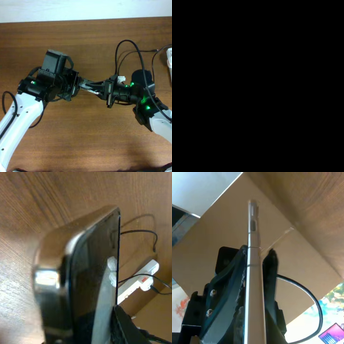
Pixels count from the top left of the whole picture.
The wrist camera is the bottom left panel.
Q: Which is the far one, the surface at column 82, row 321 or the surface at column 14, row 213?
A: surface at column 14, row 213
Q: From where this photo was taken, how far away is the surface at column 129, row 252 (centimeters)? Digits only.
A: 42.9
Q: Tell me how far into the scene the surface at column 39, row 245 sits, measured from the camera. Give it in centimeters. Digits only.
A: 26.9
